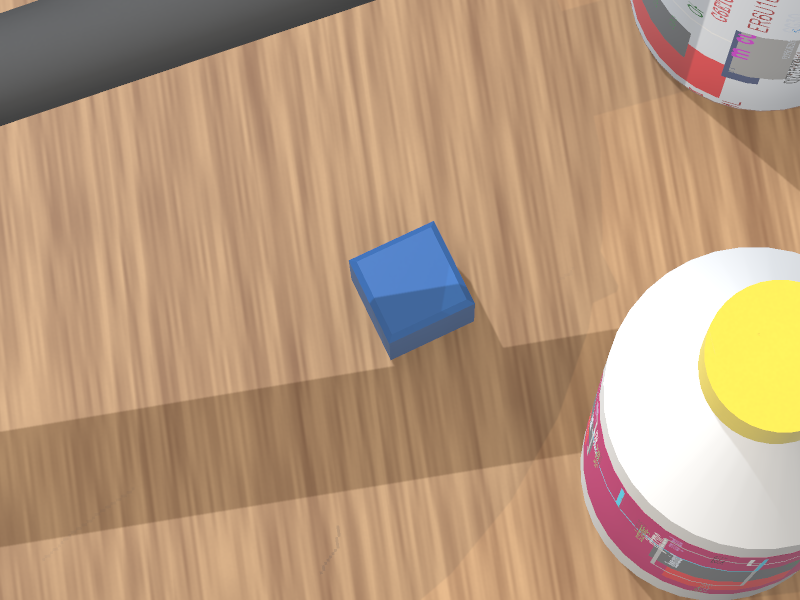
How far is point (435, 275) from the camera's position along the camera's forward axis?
2.080 ft

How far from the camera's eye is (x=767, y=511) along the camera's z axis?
0.537 meters

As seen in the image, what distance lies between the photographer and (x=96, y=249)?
25.99 inches

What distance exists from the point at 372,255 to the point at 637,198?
72 millimetres

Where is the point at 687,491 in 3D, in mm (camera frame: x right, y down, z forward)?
(58, 39, 540)

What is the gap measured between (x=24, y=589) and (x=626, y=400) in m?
0.174

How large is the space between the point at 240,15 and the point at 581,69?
15.6 centimetres

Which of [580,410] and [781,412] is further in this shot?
[580,410]

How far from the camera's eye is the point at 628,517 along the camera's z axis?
1.912ft

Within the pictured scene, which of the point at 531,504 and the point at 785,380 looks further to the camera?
the point at 531,504

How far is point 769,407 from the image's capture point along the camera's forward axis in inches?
20.04

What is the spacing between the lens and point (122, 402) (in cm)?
65.1

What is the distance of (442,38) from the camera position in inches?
26.41

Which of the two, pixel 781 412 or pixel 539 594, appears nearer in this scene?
pixel 781 412

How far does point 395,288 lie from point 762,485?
0.431ft

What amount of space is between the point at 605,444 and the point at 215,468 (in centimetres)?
12.3

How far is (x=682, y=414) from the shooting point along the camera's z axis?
0.532 m

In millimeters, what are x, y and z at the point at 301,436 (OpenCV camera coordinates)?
(-24, 33, 649)

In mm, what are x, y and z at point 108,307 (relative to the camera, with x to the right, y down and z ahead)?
(-72, 2, 657)

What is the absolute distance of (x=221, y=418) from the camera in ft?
2.133
